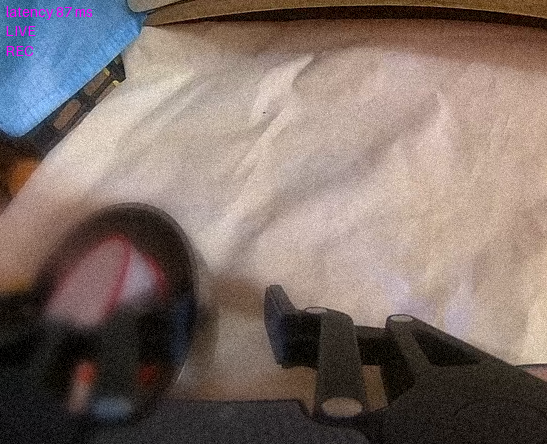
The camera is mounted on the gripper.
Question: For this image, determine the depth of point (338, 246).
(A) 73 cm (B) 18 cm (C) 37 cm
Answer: B

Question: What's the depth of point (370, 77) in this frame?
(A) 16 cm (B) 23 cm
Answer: B

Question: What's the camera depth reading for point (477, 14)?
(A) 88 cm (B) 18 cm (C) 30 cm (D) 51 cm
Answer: B

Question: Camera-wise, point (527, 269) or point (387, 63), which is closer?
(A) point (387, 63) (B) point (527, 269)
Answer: B

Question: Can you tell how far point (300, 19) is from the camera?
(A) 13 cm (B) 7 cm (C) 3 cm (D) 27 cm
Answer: D

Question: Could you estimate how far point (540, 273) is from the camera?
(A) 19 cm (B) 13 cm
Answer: B

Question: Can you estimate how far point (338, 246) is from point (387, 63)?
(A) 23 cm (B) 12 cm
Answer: B

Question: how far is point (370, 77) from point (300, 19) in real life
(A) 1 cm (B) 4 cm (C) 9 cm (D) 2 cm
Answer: C

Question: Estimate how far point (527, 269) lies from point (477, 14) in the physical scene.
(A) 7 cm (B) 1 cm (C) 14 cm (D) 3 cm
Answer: C

